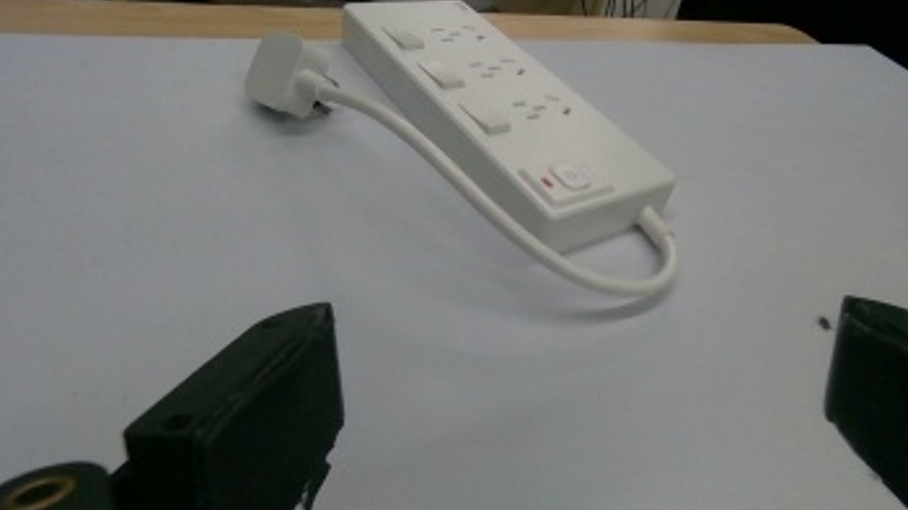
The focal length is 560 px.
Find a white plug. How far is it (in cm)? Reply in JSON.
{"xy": [285, 73], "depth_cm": 26.4}
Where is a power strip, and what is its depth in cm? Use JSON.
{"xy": [541, 151], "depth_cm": 27.3}
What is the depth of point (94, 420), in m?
0.166
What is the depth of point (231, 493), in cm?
6.3
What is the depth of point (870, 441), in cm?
8.3
